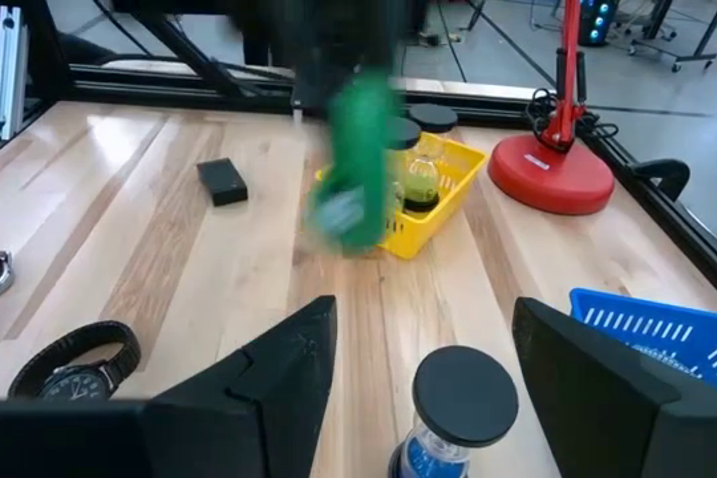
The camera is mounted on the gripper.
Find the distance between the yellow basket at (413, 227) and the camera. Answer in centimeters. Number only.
36.2

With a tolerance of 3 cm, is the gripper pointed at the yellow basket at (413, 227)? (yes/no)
No

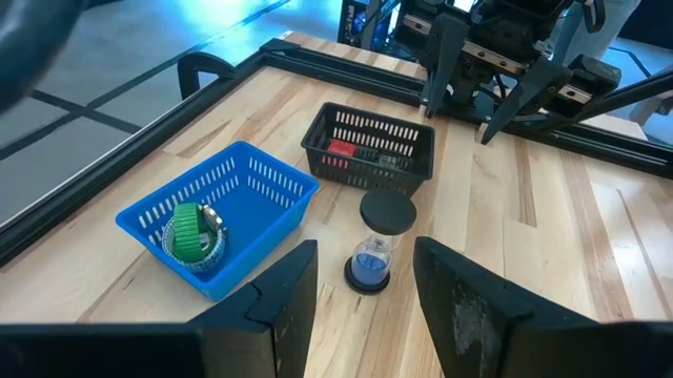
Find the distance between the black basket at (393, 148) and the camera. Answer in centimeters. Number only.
48.1

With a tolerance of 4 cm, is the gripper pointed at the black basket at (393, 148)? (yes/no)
No

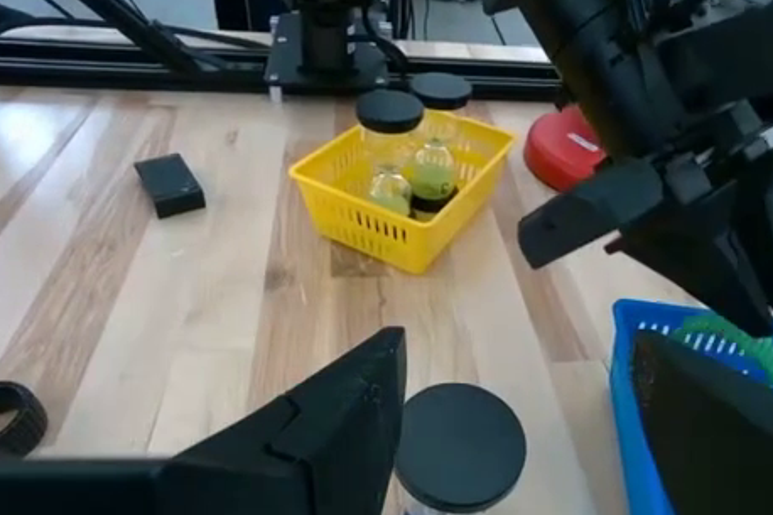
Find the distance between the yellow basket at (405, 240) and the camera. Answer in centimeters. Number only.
36.6

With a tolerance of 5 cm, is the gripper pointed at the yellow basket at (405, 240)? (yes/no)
No

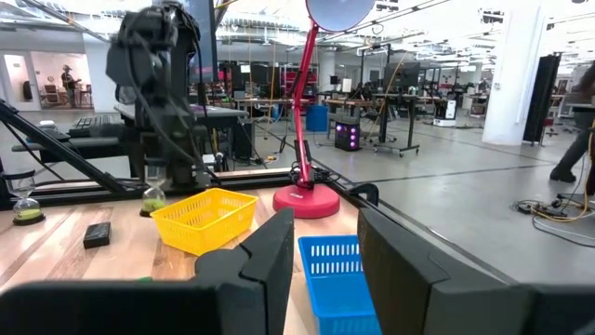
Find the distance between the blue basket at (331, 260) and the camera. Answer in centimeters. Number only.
41.9

